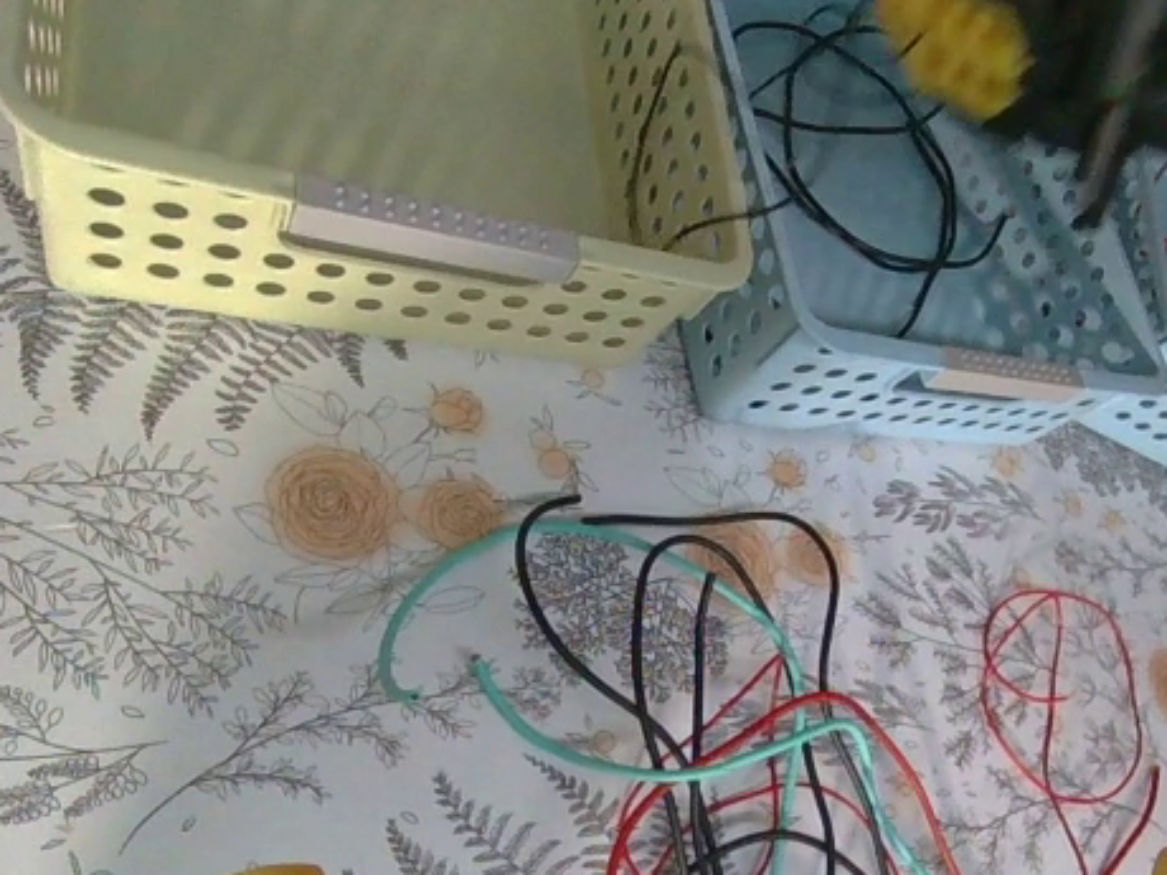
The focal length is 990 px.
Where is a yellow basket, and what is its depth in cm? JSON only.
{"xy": [315, 130], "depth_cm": 35.5}
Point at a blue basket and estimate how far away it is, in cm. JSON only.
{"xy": [957, 371], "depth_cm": 36.2}
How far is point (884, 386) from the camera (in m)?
0.389
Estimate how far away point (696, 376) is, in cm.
40.0
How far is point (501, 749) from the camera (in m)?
0.312
